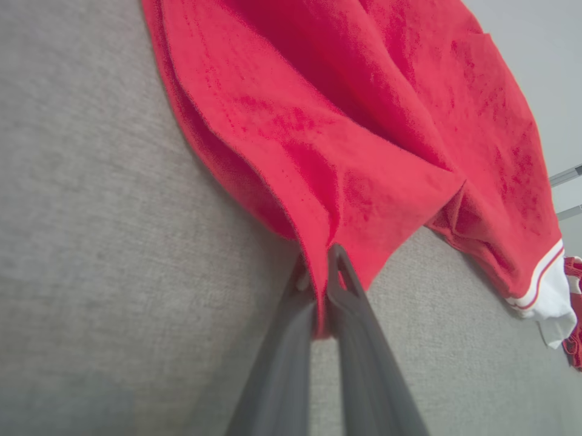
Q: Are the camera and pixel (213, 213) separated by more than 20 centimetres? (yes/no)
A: no
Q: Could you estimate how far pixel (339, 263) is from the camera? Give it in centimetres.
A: 9.3 centimetres
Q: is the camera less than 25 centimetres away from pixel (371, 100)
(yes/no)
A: yes
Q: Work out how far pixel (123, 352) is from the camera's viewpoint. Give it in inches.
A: 3.0 inches
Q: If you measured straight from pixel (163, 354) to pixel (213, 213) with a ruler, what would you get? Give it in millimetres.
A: 43 millimetres
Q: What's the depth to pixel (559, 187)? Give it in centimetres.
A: 96.9 centimetres
